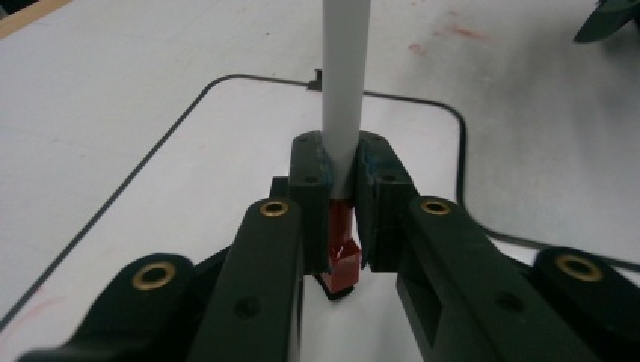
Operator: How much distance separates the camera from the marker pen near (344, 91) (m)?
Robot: Its depth is about 0.086 meters.
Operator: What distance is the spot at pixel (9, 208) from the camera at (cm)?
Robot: The depth is 16.4 centimeters.
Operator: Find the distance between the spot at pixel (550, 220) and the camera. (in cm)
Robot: Somewhere near 14.2 centimeters.
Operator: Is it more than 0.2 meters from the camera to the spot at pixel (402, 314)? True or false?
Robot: False.
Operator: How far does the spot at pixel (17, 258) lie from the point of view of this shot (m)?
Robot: 0.145 meters from the camera.
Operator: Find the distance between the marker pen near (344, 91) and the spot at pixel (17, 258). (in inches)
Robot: Approximately 6.5 inches.
